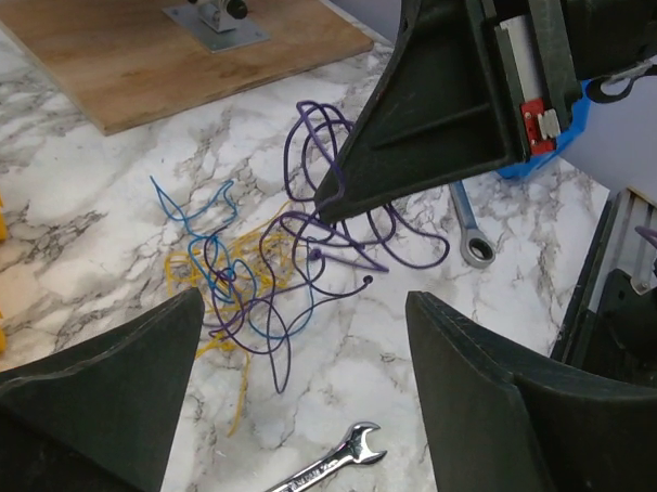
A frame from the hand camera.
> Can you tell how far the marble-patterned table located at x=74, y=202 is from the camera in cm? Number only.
34.6
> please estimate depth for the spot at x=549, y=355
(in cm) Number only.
40.2
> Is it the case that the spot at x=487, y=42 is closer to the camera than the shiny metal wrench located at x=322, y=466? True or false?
true
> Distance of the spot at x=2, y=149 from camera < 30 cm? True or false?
false
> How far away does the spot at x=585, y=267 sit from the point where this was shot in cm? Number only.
50.2
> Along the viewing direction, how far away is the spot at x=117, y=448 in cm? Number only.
8.6
